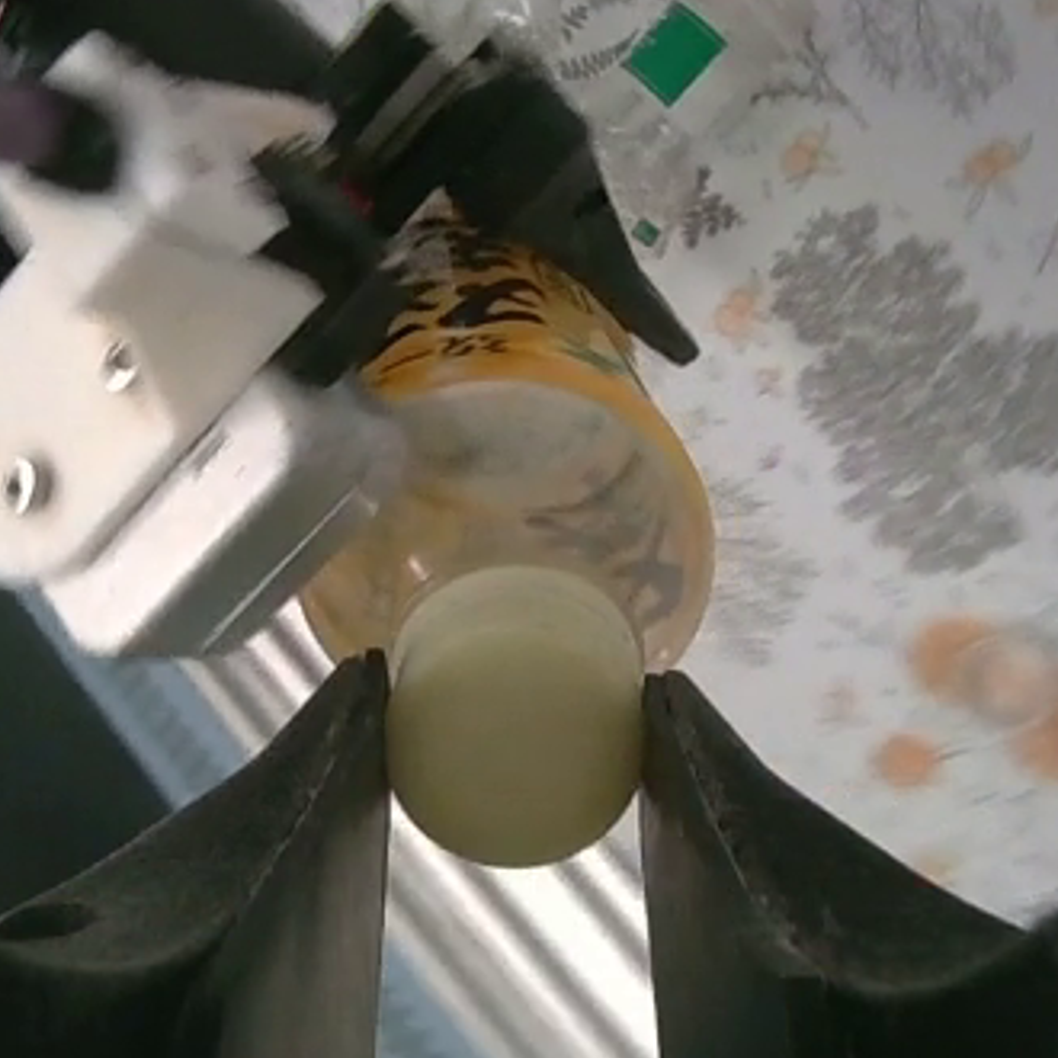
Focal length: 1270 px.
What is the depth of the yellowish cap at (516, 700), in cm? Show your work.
Physical span ≈ 3.4 cm
Edges: (516, 565), (516, 867)
Apparent span = 867 - 565 = 302 px
Distance = focal length * physical span / apparent span = 1270 * 3.4 / 302 = 14.3 cm
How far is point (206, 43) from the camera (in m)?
0.199
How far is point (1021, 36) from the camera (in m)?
0.417
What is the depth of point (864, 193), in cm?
43.4
